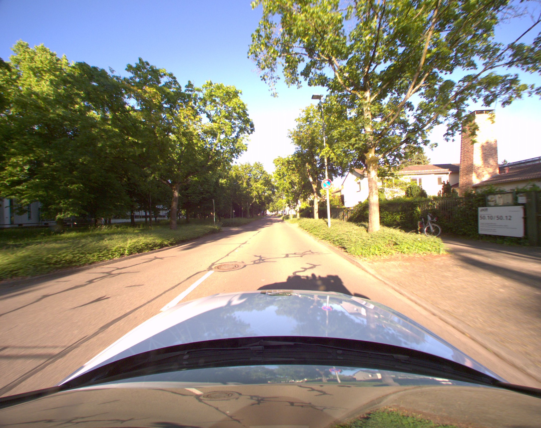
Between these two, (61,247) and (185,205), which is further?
(185,205)

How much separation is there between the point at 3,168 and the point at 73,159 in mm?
9182

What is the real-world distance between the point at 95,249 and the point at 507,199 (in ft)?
49.3

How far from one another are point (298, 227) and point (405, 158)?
12.9 metres

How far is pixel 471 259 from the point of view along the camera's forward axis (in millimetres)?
5329

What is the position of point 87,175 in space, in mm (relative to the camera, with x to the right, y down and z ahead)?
(-14207, -2814, 15439)

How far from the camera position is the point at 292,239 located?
38.3 feet

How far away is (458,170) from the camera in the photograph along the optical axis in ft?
94.3

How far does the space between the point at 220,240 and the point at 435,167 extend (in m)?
34.8

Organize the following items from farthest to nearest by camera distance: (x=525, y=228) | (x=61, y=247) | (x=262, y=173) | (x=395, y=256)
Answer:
(x=262, y=173) → (x=61, y=247) → (x=525, y=228) → (x=395, y=256)

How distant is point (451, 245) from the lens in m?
7.09

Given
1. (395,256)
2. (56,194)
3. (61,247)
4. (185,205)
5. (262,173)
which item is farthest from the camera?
(262,173)

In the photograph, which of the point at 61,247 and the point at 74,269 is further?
the point at 61,247

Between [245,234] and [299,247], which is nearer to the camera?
[299,247]

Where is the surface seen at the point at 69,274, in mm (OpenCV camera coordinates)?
(-6670, 1991, 6604)

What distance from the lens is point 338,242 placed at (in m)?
8.27

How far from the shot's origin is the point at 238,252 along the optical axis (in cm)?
831

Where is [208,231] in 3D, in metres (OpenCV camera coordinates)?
(-5.28, 1.48, 16.20)

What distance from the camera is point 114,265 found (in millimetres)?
7447

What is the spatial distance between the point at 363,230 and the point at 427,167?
101 ft

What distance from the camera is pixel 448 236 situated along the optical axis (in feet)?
28.8

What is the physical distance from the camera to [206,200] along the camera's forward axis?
31.9 m

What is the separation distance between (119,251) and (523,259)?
13226mm
